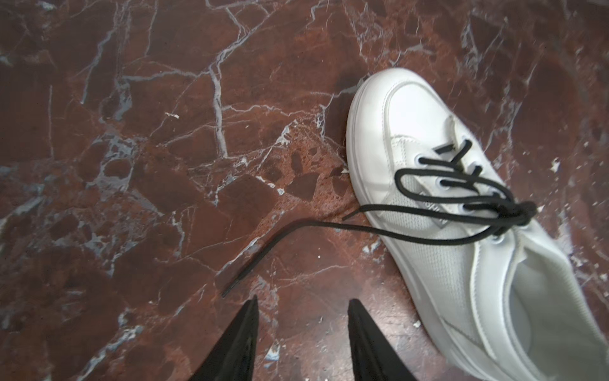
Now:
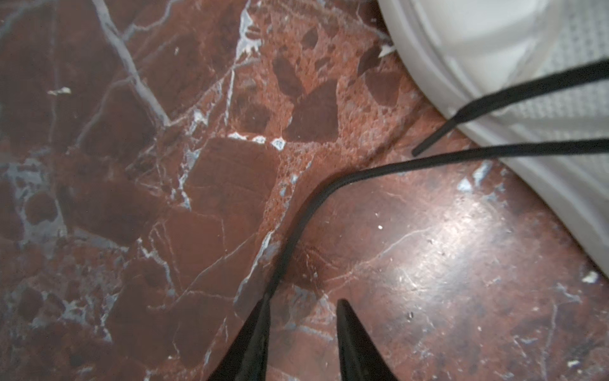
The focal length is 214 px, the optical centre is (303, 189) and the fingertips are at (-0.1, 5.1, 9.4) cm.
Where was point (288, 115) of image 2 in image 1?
[290, 179]
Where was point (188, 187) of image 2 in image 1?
[221, 194]
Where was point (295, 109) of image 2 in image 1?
[295, 178]
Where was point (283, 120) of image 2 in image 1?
[287, 181]
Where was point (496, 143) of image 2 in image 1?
[378, 227]
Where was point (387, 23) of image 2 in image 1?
[347, 161]
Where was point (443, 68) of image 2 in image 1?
[363, 188]
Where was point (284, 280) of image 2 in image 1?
[254, 270]
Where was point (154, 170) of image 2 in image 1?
[205, 177]
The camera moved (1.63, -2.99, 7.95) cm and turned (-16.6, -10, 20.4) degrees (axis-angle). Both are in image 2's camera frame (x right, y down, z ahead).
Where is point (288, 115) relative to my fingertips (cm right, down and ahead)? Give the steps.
Same point in image 1: (290, 179)
Lens distortion: small
Corrected for the turn = (290, 179) rotated by (16.6, 10, -20.4) degrees = (313, 114)
Parallax in x = 313 - 288 = 25 px
Pixels from centre = 313 - 303 = 10 px
Depth = (focal length * move right - pixels from centre * move ahead) / parallax = (214 * 1.63 - 10 * 7.95) / 25 = (348.82 - 79.5) / 25 = 269.32 / 25 = 10.8 cm
Right of the camera ≈ -0.8 cm
Down from the camera ≈ -3.5 cm
From the fingertips = (right, down, depth) - fingertips = (-0.8, -3.5, 10.8) - (-0.1, 5.1, 9.4) = (-0.7, -8.6, 1.4) cm
Between the fingers? no
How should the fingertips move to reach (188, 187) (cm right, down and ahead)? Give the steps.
Same point in image 1: (221, 194)
Lens distortion: small
Corrected for the turn = (221, 194) rotated by (16.6, 10, -20.4) degrees = (256, 155)
Parallax in x = 256 - 188 = 68 px
Pixels from centre = 256 - 303 = -47 px
Depth = (focal length * move right - pixels from centre * move ahead) / parallax = (214 * 1.63 - (-47) * 7.95) / 68 = (348.82 - (-373.65)) / 68 = 722.47 / 68 = 10.6 cm
Right of the camera = (x - centre x) * depth / focal length = (188 - 303) * 10.6 / 214 = -5.7 cm
Down from the camera = (y - centre y) * depth / focal length = (187 - 189) * 10.6 / 214 = -0.1 cm
From the fingertips = (right, down, depth) - fingertips = (-5.7, -0.1, 10.6) - (-0.1, 5.1, 9.4) = (-5.6, -5.2, 1.2) cm
Between the fingers? no
